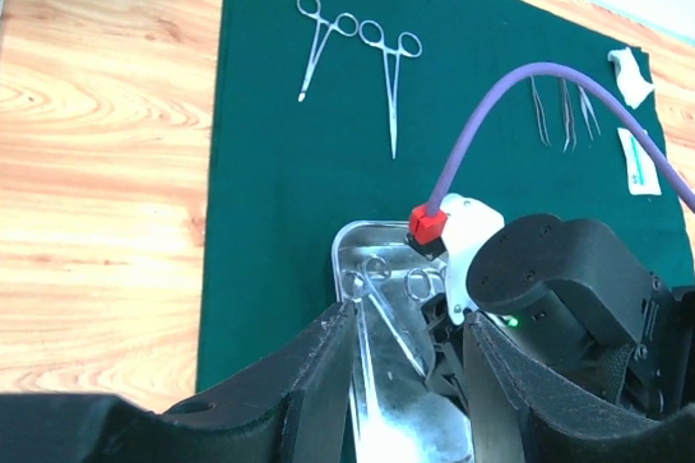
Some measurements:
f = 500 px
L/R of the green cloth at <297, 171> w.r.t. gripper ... left
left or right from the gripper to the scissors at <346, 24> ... left
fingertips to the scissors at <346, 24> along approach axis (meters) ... 0.43
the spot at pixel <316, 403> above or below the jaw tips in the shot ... below
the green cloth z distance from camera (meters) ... 0.44
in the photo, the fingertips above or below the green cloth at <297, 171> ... below
